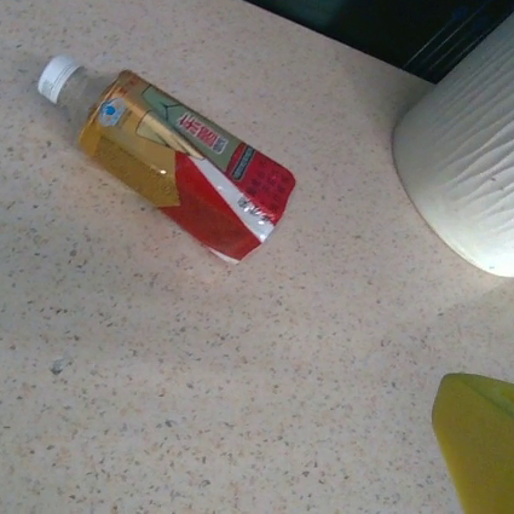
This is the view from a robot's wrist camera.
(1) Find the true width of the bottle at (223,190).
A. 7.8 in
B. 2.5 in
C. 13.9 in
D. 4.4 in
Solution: B.
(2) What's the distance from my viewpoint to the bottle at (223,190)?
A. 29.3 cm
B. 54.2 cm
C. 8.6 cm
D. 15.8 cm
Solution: A.
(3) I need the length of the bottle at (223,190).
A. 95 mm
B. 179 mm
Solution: B.
